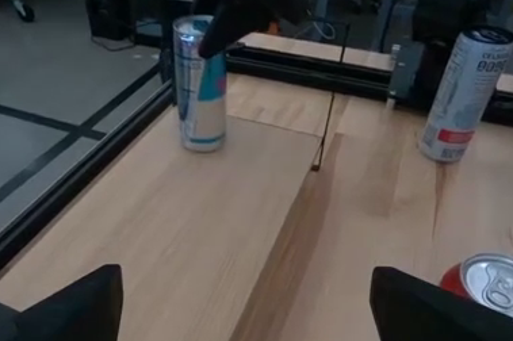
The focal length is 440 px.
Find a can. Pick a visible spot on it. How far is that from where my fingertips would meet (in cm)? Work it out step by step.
Where the fingertips would meet: pixel (258, 290), depth ≈ 11.0 cm
Can: pixel (483, 42), depth ≈ 46.5 cm
Ahead = object depth - fingertip depth = 46.5 - 11.0 = 35.5 cm
Right of the fingertips ≈ 27.5 cm
Down from the fingertips ≈ -20.3 cm
Total distance = sqrt(ahead^2 + right^2 + down^2) = sqrt(35.5^2 + 27.5^2 + (-20.3)^2) = 49.3 cm
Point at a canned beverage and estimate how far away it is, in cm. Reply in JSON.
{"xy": [493, 279], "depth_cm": 27.0}
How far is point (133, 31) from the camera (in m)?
3.300
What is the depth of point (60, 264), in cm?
37.6
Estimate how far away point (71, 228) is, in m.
0.410
